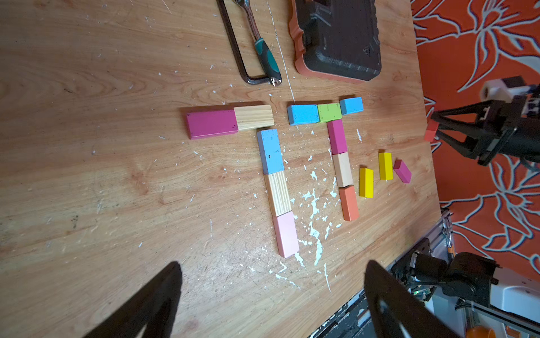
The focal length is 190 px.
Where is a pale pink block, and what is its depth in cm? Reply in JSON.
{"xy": [283, 222], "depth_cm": 28.5}
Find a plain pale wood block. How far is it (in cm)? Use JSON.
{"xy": [274, 180], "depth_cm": 28.0}
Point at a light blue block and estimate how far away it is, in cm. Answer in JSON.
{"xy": [351, 104], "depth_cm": 38.9}
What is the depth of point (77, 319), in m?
0.17
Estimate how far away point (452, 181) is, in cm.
64.4
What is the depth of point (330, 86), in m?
0.38
